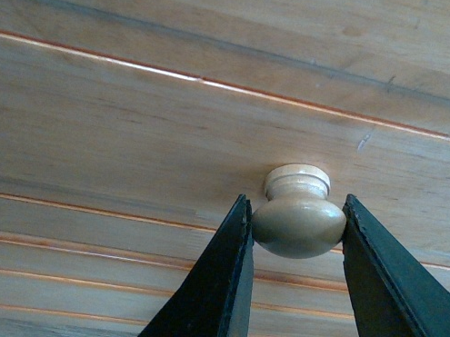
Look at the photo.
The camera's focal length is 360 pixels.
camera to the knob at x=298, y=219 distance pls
The distance from the camera to the knob at x=298, y=219 is 8.7cm.
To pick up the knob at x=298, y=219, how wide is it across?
The breadth of the knob at x=298, y=219 is about 2.0cm.
